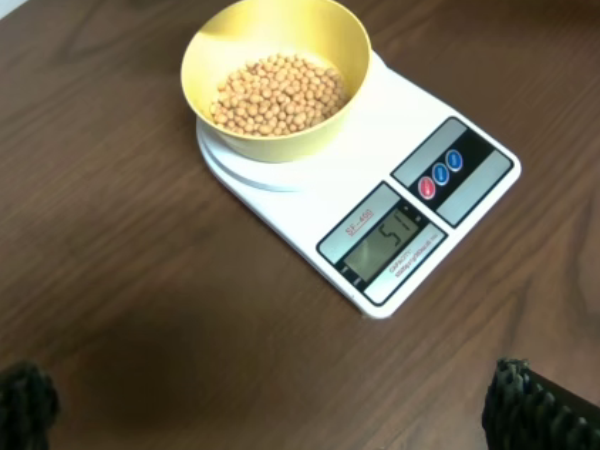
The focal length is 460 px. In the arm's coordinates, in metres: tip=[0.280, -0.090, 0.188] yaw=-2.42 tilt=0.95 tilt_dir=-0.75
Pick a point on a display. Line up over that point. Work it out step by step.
Display: pixel (394, 231)
Going straight down, the gripper lands at: (316, 444)
Gap right in the picture ≈ 0.055 m
Gap up in the picture ≈ 0.123 m
Picture right, in the arm's axes = (cos(yaw), sin(yaw)) = (cos(-2.42), sin(-2.42)) = (-0.751, -0.661)
Picture up, in the arm's axes = (-sin(yaw), cos(yaw)) = (0.661, -0.751)
Move = gap right × picture right + gap up × picture up = 0.055 × (-0.751, -0.661) + 0.123 × (0.661, -0.751) = (0.040, -0.129) m
Target = tip + move = (0.280, -0.090) + (0.040, -0.129) = (0.320, -0.219) m
Length of the move = √(0.040² + (-0.129)²) = 0.135 m
Lined up before moving (within 0.02 m)? 0.135 ≥ 0.02, so no
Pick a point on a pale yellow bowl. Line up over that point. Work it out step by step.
Pale yellow bowl: pixel (287, 22)
Going straight down, the gripper lands at: (316, 444)
Gap right in the picture ≈ -0.006 m
Gap up in the picture ≈ 0.262 m
Picture right, in the arm's axes = (cos(yaw), sin(yaw)) = (cos(-2.42), sin(-2.42)) = (-0.751, -0.661)
Picture up, in the arm's axes = (-sin(yaw), cos(yaw)) = (0.661, -0.751)
Move = gap right × picture right + gap up × picture up = -0.006 × (-0.751, -0.661) + 0.262 × (0.661, -0.751) = (0.178, -0.193) m
Target = tip + move = (0.280, -0.090) + (0.178, -0.193) = (0.458, -0.283) m
Length of the move = √(0.178² + (-0.193)²) = 0.263 m
Lined up before moving (within 0.02 m)? 0.263 ≥ 0.02, so no
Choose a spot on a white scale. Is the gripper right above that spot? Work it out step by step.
White scale: pixel (373, 205)
Going straight down, the gripper lands at: (316, 444)
Gap right in the picture ≈ 0.043 m
Gap up in the picture ≈ 0.141 m
Picture right, in the arm's axes = (cos(yaw), sin(yaw)) = (cos(-2.42), sin(-2.42)) = (-0.751, -0.661)
Picture up, in the arm's axes = (-sin(yaw), cos(yaw)) = (0.661, -0.751)
Move = gap right × picture right + gap up × picture up = 0.043 × (-0.751, -0.661) + 0.141 × (0.661, -0.751) = (0.061, -0.134) m
Target = tip + move = (0.280, -0.090) + (0.061, -0.134) = (0.341, -0.224) m
Length of the move = √(0.061² + (-0.134)²) = 0.147 m
Lined up (within 0.02 m)? 0.147 ≥ 0.02, so no
